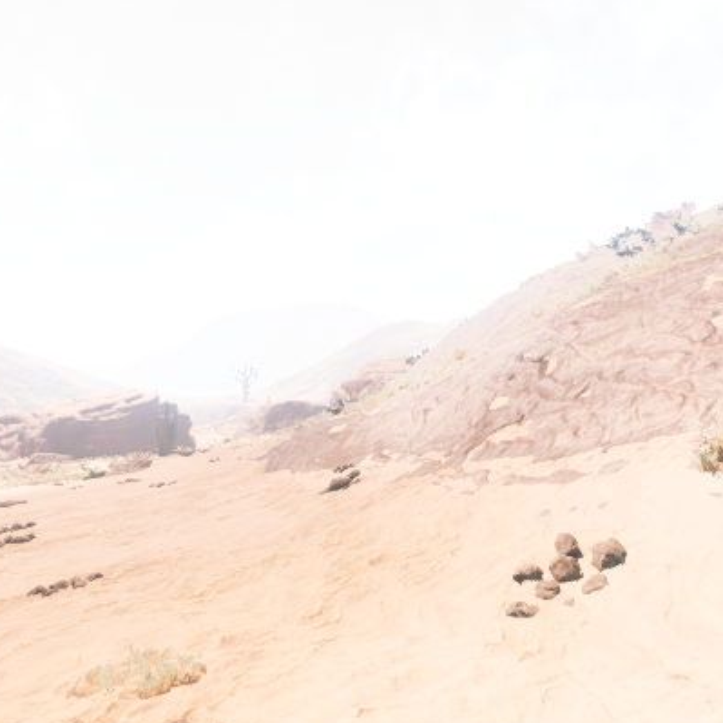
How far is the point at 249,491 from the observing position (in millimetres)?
11358

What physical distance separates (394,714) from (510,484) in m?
3.29

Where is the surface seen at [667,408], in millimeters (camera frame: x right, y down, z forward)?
(3027, 459, 5519)

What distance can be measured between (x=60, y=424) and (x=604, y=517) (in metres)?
44.8

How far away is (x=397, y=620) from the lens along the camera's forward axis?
368 centimetres

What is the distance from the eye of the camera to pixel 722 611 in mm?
2774

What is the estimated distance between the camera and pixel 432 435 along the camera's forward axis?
363 inches

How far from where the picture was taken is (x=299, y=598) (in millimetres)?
4513

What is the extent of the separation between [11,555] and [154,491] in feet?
17.5

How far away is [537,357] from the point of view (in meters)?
8.35

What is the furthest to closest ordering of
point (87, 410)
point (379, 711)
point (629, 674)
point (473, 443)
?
point (87, 410) > point (473, 443) > point (379, 711) > point (629, 674)

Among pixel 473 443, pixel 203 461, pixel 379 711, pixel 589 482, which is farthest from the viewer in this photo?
pixel 203 461

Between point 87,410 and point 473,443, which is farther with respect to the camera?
point 87,410

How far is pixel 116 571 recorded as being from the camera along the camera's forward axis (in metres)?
6.13

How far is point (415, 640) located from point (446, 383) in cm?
748

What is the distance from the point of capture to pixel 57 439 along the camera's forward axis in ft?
140

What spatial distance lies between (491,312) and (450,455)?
999 cm

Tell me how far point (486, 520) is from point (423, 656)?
6.81ft

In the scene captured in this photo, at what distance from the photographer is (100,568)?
649cm

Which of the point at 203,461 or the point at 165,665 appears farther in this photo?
the point at 203,461

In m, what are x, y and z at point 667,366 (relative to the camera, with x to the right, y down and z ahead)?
(3.34, 0.06, 6.06)

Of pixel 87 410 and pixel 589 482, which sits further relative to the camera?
pixel 87 410

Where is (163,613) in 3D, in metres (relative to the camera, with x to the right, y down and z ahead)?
(-1.42, 1.83, 4.58)
